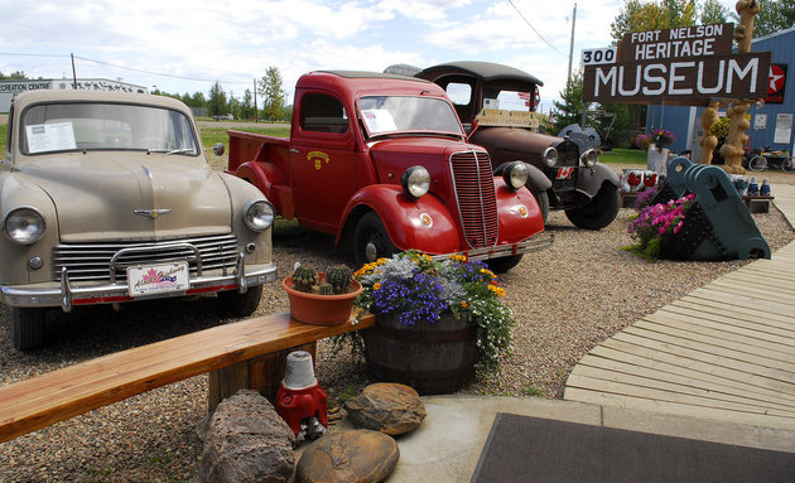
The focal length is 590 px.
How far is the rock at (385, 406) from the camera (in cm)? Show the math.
Edges: (346, 400), (423, 421)
True size ≈ 37.9 cm
Size in the image = sqrt((423 - 346)^2 + (421 - 400)^2) = 80 px
Distance = focal length * true size / size in the image = 590 * 37.9 / 80 = 279.5 cm
